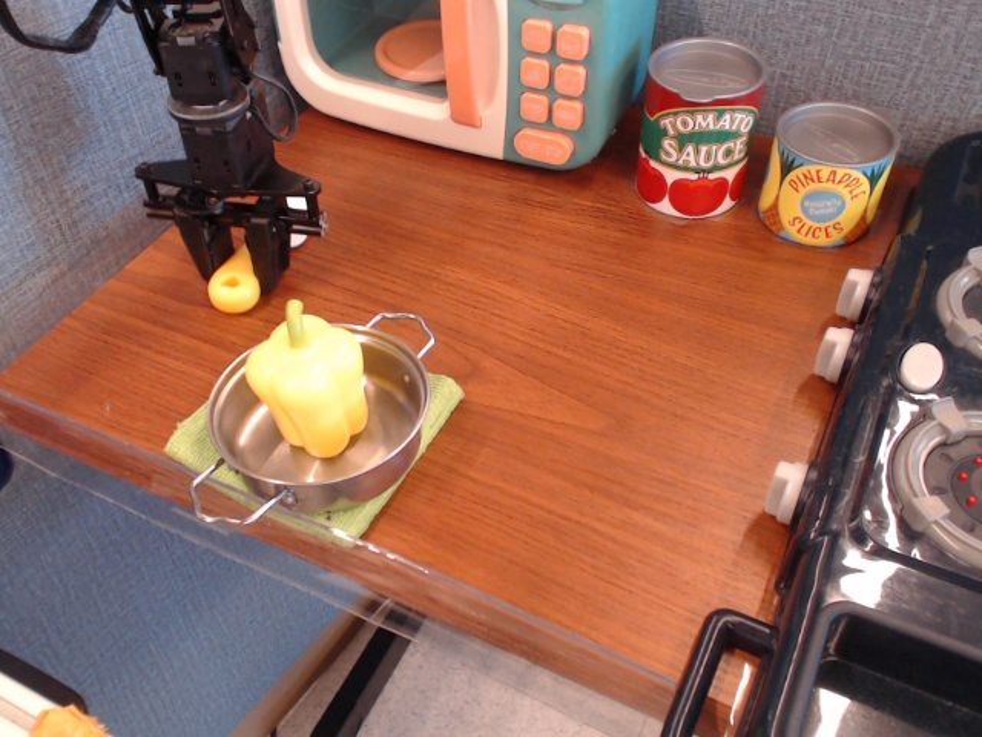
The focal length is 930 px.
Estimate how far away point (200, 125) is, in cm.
45.7
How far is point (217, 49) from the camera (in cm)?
43.2
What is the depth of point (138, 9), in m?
0.420
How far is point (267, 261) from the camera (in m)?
0.503
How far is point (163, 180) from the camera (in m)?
0.488
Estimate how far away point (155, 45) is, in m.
0.441
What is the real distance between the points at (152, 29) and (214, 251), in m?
0.123
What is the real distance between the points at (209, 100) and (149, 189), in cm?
7.8
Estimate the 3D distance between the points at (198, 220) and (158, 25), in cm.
9.9
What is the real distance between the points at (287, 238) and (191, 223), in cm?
5.2
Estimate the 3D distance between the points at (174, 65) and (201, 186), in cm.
6.6
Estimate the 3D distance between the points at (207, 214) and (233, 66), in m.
0.086
